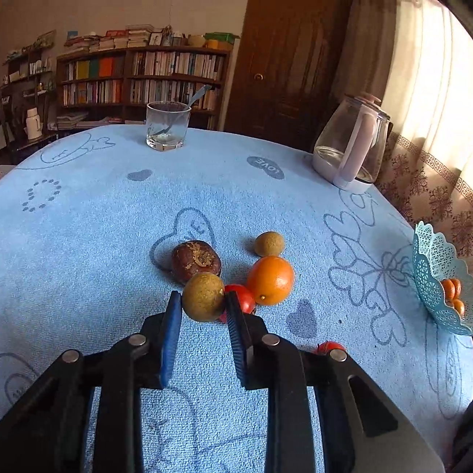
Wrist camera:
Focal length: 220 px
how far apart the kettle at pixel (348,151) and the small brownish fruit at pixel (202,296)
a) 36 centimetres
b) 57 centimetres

a) 36 centimetres

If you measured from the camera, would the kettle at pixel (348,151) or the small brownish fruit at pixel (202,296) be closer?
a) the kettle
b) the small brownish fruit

b) the small brownish fruit

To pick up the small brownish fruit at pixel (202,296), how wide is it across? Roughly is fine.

2 centimetres.

